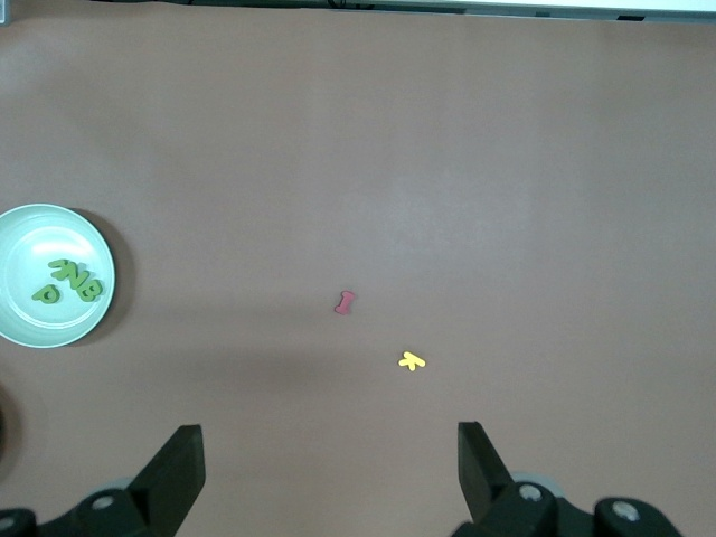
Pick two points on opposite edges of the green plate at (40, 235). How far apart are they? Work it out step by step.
Actual size ≈ 19.1 cm
Edges: (57, 206), (57, 346)
Apparent size = 346 - 206 = 140 px
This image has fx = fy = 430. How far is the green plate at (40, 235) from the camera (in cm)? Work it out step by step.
Distance = focal length × actual size / apparent size = 430 × 19.1 / 140 = 58.7 cm
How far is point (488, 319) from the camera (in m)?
0.615
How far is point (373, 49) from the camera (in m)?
0.604
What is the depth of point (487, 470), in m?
0.116
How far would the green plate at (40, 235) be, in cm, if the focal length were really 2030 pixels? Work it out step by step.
Distance = focal length × actual size / apparent size = 2030 × 19.1 / 140 = 276.9 cm
